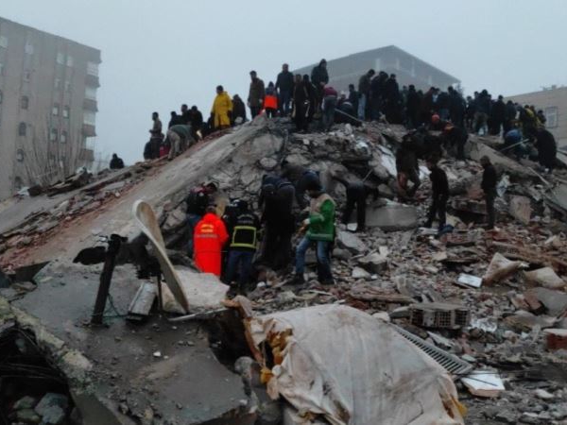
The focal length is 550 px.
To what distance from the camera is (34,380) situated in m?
3.57

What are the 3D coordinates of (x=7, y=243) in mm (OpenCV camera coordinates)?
(-5313, 591, 10757)

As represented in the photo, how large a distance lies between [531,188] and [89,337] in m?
11.0

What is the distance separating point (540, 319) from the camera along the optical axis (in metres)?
6.82

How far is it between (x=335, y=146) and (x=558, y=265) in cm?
520

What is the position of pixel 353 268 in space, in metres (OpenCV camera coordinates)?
(1.11, 0.88, 8.52)

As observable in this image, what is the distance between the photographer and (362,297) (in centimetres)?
715

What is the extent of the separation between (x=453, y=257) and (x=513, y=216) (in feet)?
9.97

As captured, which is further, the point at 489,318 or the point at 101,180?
the point at 101,180

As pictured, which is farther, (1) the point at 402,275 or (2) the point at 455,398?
(1) the point at 402,275

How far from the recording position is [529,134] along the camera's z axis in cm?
1570

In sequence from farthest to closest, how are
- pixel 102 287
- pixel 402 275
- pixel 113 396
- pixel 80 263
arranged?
pixel 402 275 → pixel 80 263 → pixel 102 287 → pixel 113 396

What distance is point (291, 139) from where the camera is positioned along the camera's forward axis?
39.4 ft

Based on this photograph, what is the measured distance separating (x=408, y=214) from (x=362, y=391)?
6977 mm

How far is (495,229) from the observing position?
9.83 meters

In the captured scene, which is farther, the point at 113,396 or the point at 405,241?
the point at 405,241

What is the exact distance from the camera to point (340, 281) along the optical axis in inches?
317

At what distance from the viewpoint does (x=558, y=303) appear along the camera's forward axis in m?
7.10

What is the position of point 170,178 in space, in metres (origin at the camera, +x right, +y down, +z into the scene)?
(-2.30, -0.69, 11.28)

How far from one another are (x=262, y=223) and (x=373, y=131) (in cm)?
580

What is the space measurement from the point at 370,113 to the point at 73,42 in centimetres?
3570

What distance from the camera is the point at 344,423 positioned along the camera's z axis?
11.1ft

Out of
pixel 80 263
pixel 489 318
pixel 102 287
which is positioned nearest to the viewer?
pixel 102 287
